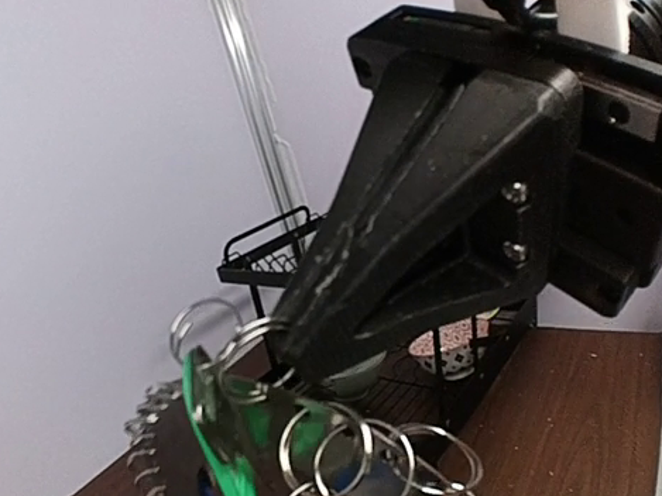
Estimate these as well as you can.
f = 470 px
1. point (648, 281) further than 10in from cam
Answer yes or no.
no
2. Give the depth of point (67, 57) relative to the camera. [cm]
Estimated at 60.2cm.
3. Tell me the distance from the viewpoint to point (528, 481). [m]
It's about 0.437m away.
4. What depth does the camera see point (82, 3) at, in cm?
Maybe 61.5cm.
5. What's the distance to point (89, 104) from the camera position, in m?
Somewhere near 0.636m.
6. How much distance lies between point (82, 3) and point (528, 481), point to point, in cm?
89.6cm
